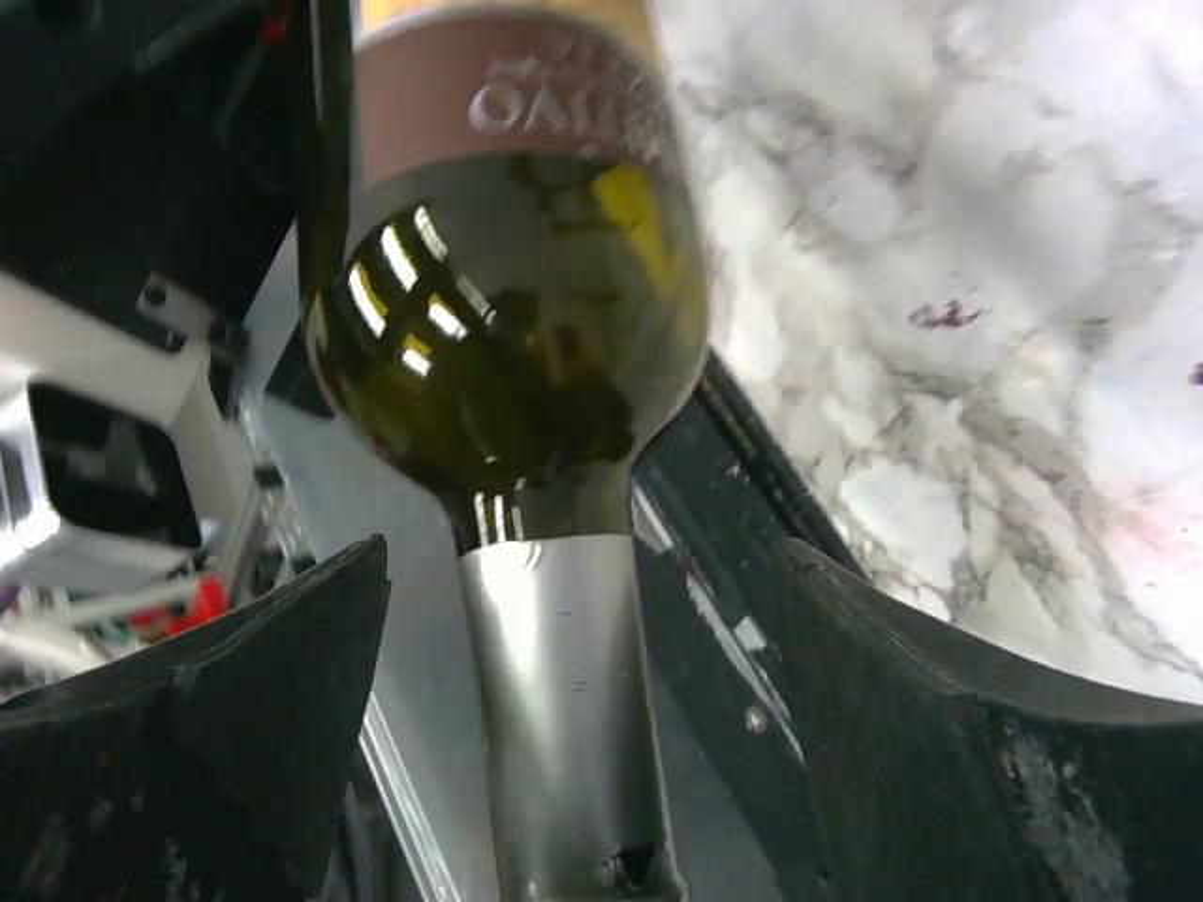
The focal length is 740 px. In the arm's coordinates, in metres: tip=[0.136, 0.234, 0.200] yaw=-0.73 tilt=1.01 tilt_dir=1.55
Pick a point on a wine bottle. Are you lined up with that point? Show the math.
Wine bottle: pixel (502, 280)
Spot straight below the gripper: (954, 444)
Gap right in the image ≈ 0.018 m, after correcting for the viewing angle (in raw pixels, the point is left of the landing spot)
Gap up in the image ≈ 0.052 m
Image right, in the arm's axes = (cos(yaw), sin(yaw)) = (cos(-0.73), sin(-0.73)) = (0.745, -0.667)
Image up, in the arm's axes = (-sin(yaw), cos(yaw)) = (0.667, 0.745)
Move = gap right × image right + gap up × image up = 0.018 × (0.745, -0.667) + 0.052 × (0.667, 0.745) = (0.048, 0.027) m
New position = tip + move = (0.136, 0.234) + (0.048, 0.027) = (0.184, 0.261) m
Distance to move = √(0.048² + 0.027²) = 0.055 m
Lined up (within 0.02 m)? 0.055 ≥ 0.02, so no
